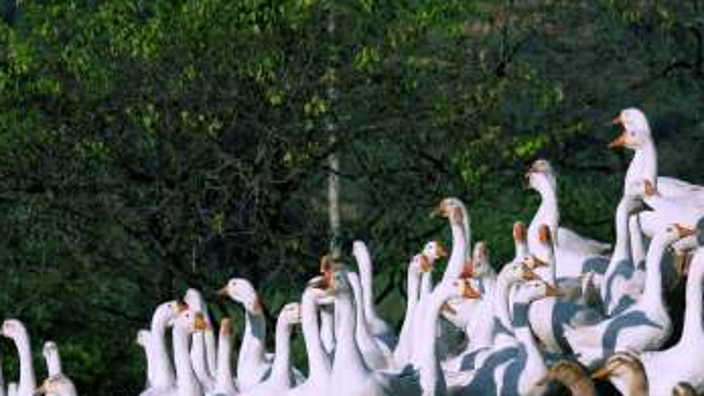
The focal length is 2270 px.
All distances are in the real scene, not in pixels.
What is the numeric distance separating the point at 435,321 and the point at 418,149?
9023 millimetres

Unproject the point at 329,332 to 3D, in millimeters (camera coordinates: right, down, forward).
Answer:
(-183, 1100, 18685)

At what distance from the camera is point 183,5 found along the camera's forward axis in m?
24.4

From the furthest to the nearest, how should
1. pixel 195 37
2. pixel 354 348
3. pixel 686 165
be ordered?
pixel 686 165 > pixel 195 37 > pixel 354 348

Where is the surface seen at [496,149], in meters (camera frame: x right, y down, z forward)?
(1.61, -0.54, 25.31)

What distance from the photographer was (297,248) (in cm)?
2452

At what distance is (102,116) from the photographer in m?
24.4

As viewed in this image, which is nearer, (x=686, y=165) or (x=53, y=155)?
(x=53, y=155)

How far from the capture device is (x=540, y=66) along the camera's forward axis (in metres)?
28.7

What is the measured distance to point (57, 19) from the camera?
25082mm

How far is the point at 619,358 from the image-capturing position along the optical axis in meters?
14.8

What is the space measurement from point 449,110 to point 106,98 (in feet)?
12.1

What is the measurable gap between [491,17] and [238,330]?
17.2 ft

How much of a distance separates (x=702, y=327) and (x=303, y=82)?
9.06 metres

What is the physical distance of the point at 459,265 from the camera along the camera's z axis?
63.1ft

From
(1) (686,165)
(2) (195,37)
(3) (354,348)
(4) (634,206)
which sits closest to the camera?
(3) (354,348)

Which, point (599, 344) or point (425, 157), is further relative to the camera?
point (425, 157)

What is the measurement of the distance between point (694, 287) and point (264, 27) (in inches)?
339

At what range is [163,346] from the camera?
1843 centimetres

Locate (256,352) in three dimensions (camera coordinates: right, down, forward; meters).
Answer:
(-0.79, 1.28, 18.91)

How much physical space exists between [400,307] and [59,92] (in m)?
19.2

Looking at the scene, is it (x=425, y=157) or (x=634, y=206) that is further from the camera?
(x=425, y=157)

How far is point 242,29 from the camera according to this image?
23.7m
